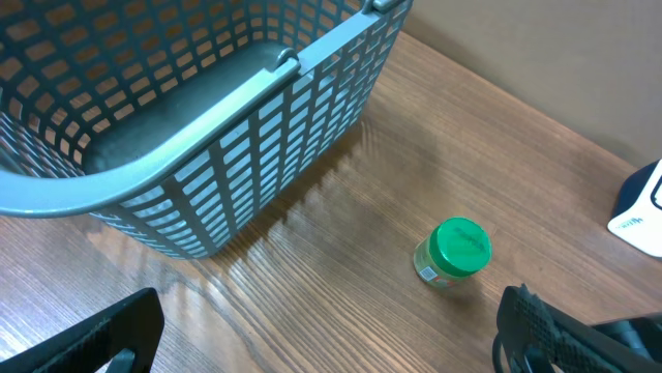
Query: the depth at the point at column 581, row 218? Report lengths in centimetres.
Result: I'd say 52.2 centimetres.
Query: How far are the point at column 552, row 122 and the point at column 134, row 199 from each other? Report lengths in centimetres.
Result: Roughly 68.5 centimetres.
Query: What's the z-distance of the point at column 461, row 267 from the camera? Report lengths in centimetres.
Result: Depth: 36.8 centimetres.
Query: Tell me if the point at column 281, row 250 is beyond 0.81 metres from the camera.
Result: no
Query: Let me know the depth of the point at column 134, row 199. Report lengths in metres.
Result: Somewhere near 0.203 metres.
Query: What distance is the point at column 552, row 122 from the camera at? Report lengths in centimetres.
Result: Its depth is about 61.8 centimetres.
